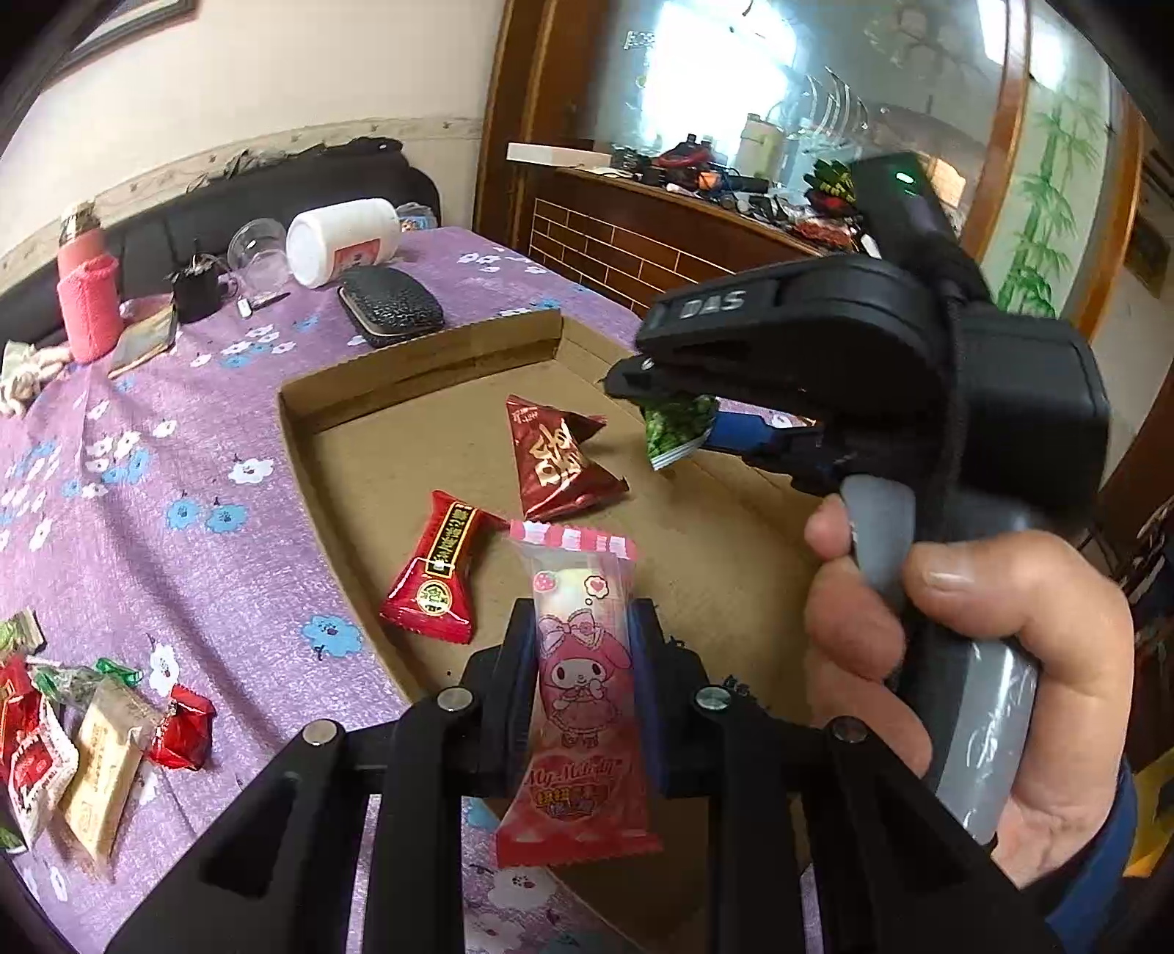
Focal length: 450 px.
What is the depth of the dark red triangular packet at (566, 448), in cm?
21.9
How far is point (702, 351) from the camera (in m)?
0.12
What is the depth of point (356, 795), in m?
0.06
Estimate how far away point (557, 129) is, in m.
1.09
